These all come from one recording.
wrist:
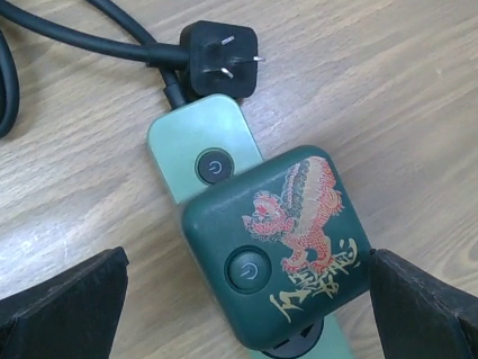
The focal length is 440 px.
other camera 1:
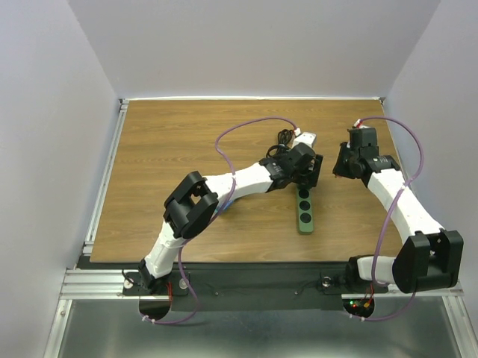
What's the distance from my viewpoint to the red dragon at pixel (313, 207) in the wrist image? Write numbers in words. Fourteen centimetres
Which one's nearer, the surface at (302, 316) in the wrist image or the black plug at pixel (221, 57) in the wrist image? The surface at (302, 316) in the wrist image
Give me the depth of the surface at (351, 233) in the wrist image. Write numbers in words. Fifteen centimetres
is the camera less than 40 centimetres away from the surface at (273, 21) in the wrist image Yes
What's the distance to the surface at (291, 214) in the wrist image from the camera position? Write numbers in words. Fourteen centimetres
